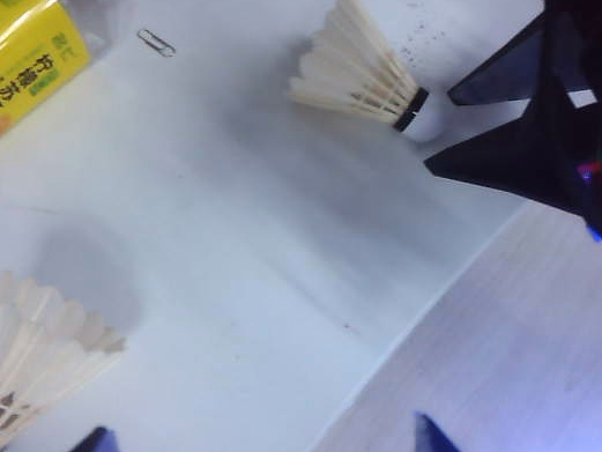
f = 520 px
How much farther away does the paper clip at (155, 41) sit than pixel (95, 365) in cm? Number only. -> 10.6
What's the straight distance from the paper clip at (155, 41) over to pixel (95, 365) in cm? Number only. -> 20.1
Can you tell how far pixel (463, 132) is from the camera in cm? Number only. -> 30.6
Roughly how far is pixel (188, 341) from pixel (519, 246) in the actual scene in cm? Number only. -> 22.0
Range to pixel (188, 341) in cm? Number only. -> 25.4
What's the camera depth reading for pixel (591, 235) in cm? Number only. -> 34.2
Pixel (368, 311) or pixel (519, 246), which one's closer? -> pixel (368, 311)
Checking: how far is pixel (400, 287) from my camera right now in cm? Number only. -> 26.8
